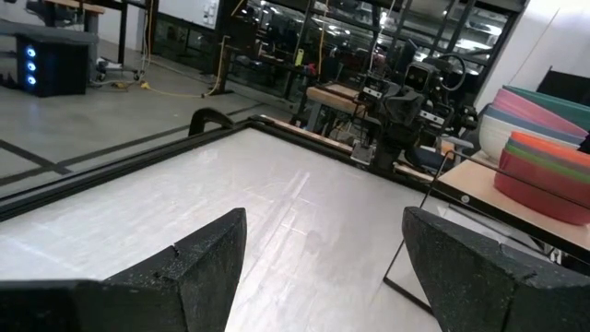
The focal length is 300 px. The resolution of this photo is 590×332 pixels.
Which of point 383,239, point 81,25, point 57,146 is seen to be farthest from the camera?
point 81,25

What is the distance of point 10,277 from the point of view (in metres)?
0.24

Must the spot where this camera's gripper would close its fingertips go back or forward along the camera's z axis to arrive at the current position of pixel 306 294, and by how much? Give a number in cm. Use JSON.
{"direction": "forward", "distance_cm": 21.4}

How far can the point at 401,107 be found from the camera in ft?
1.77

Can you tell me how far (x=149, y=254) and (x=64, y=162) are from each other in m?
2.18

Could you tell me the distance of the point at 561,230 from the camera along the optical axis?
299 mm

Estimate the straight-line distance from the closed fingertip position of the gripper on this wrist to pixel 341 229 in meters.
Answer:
0.38

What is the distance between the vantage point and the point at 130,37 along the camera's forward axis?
408.9 centimetres

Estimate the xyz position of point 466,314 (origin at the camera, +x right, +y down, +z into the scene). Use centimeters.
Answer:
(4.1, 3.6, 7.2)

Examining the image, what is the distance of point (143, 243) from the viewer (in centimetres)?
32.1

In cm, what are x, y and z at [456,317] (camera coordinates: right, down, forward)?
(4.1, 3.8, 7.6)

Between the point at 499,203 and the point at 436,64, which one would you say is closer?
the point at 499,203

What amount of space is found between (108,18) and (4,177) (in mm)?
3212

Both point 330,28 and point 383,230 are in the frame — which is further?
point 330,28

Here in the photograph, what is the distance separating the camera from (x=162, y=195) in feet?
1.35

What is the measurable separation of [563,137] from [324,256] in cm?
42.1

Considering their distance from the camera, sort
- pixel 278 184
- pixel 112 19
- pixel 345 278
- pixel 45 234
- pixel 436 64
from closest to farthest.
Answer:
pixel 45 234 → pixel 345 278 → pixel 278 184 → pixel 436 64 → pixel 112 19

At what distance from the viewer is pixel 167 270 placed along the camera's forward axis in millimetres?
61

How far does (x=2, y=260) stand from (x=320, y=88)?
2.19 m

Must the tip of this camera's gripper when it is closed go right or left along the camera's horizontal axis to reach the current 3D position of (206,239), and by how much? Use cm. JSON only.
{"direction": "left", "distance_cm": 3.4}

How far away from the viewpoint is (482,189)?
0.35 meters

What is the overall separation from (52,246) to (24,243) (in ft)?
0.07

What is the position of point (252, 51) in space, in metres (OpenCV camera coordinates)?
(-0.547, -1.409, 3.555)

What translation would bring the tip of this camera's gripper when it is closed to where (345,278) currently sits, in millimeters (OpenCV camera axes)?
(48, 116, 256)

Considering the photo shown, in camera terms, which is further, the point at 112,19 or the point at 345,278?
the point at 112,19

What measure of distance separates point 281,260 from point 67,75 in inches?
142.13

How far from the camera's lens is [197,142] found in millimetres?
597
